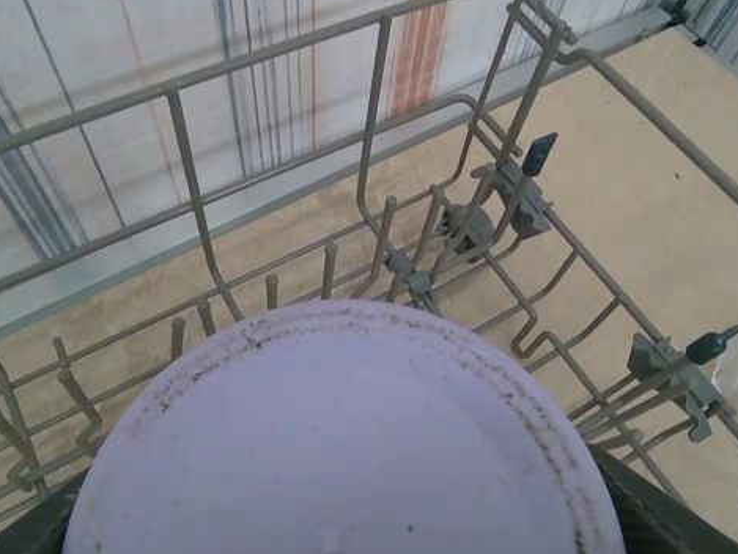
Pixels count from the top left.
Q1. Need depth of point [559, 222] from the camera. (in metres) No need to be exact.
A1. ~0.30 metres

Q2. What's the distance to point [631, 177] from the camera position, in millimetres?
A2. ~429 millimetres

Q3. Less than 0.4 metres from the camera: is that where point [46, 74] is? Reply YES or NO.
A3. YES

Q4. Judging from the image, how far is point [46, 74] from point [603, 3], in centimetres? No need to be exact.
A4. ~44 centimetres

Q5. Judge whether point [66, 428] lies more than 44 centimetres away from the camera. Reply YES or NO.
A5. NO

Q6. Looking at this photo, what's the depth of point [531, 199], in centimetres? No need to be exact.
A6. ~30 centimetres

